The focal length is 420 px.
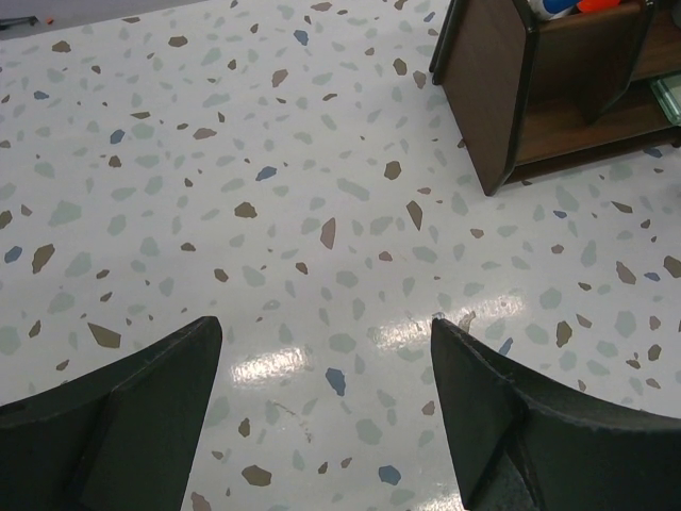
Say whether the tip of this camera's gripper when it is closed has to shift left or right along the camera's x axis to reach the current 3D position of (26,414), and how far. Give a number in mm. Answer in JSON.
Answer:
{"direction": "left", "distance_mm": 45}

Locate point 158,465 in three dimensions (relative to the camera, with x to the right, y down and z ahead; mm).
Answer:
(-45, 49, 98)

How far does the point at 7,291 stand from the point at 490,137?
1.325ft

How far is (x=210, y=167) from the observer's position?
0.365 metres

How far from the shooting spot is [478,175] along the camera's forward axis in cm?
35.7

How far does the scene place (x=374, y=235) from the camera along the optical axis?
34.3cm

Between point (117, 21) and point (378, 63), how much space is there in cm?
27.1

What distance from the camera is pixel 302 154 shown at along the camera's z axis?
367mm

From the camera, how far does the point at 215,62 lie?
401mm

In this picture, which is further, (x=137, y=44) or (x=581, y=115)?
(x=137, y=44)

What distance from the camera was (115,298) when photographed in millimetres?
330

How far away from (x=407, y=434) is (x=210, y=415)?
0.471ft

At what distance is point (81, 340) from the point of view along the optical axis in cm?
32.0

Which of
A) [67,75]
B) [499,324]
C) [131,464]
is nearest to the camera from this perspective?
[131,464]

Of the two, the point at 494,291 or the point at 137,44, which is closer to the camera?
the point at 494,291

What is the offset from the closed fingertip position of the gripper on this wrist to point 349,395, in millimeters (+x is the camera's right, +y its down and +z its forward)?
(10, 76, 156)

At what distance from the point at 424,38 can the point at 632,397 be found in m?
0.361

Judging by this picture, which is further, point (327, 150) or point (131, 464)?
point (327, 150)

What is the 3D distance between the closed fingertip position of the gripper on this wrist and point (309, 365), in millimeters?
174

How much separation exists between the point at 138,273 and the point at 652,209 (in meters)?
0.431

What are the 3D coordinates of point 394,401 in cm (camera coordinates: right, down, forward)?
(3.4, 10.4, 30.2)

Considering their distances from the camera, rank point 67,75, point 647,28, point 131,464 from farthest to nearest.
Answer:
point 67,75, point 647,28, point 131,464

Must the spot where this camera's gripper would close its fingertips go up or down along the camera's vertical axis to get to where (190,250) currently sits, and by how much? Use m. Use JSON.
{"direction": "up", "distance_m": 0.031}

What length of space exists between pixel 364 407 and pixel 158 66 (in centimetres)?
36.9

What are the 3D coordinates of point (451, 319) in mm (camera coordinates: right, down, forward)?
(81, 47, 320)

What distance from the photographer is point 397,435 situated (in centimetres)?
29.5

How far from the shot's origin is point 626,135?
31.8 cm
